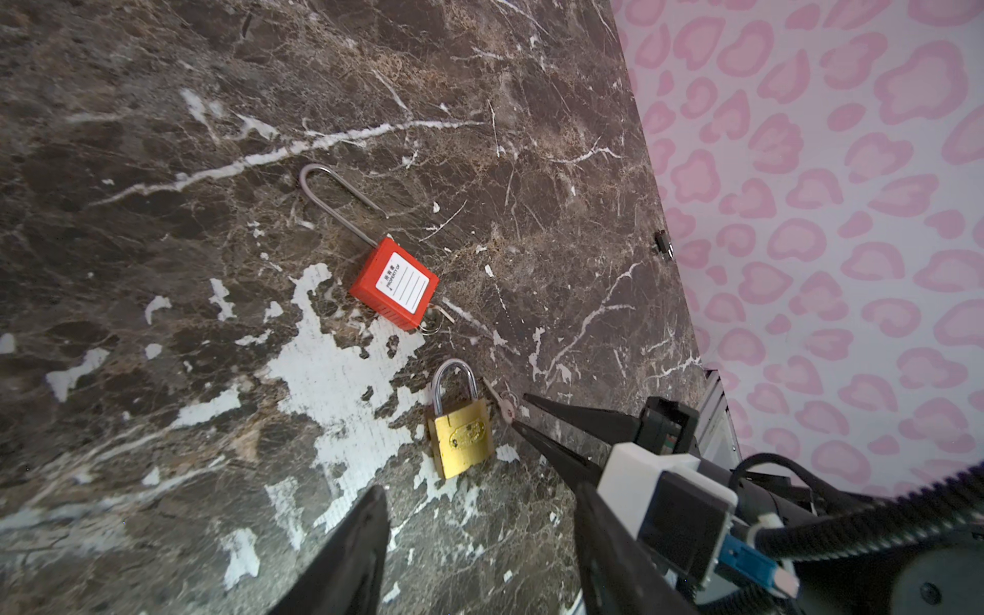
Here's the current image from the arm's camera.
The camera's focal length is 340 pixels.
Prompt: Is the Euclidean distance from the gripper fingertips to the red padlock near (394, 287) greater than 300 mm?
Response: no

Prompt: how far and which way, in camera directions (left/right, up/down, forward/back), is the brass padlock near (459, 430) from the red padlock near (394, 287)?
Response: 40 mm to the right, 91 mm down, 19 mm forward

